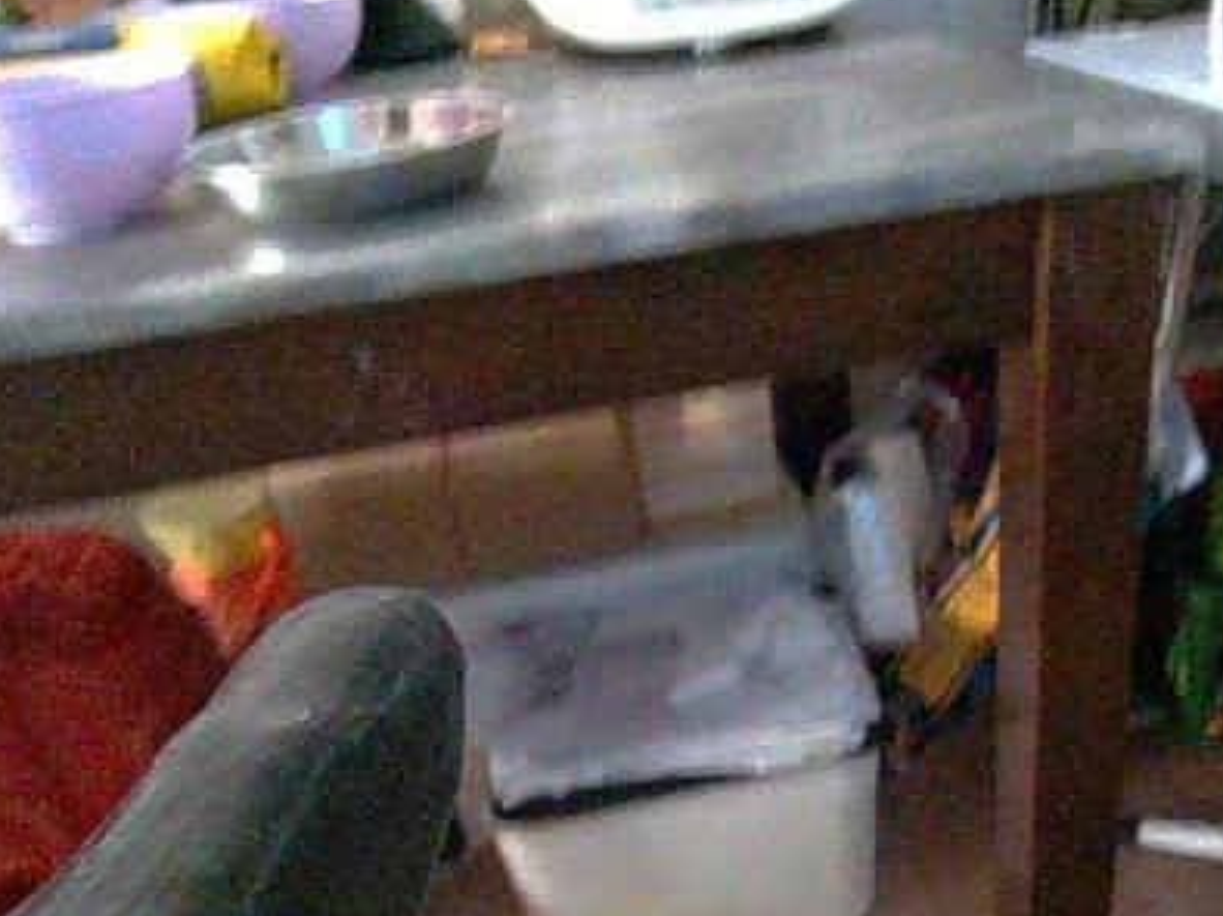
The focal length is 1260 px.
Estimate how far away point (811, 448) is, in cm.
118.4
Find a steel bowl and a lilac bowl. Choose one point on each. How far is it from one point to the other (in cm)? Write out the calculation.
Steel bowl: at (352, 159), depth ≈ 53.9 cm
Lilac bowl: at (41, 153), depth ≈ 54.5 cm
Difference across the image ≈ 13.8 cm
Depth difference = 54.5 - 53.9 = 0.6 cm
Distance = √(difference across the image² + depth difference²) = √(13.8² + 0.6²) = 13.8 cm
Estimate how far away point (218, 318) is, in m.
0.505
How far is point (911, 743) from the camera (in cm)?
116.7
